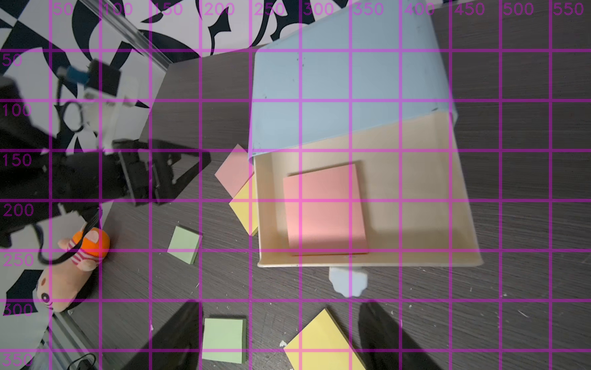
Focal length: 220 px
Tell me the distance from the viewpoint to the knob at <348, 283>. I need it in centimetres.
18.1
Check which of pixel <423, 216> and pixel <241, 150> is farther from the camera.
pixel <241, 150>
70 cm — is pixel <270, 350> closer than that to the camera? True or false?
True.
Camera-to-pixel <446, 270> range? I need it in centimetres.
26.4
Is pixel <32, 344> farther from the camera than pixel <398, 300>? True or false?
True.
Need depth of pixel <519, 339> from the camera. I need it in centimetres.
22.6
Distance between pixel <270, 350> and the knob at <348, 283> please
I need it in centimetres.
21.4
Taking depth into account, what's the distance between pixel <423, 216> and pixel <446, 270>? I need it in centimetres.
11.6
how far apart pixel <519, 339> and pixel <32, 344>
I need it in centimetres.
98.3
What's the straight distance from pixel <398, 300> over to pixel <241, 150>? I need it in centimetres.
35.1
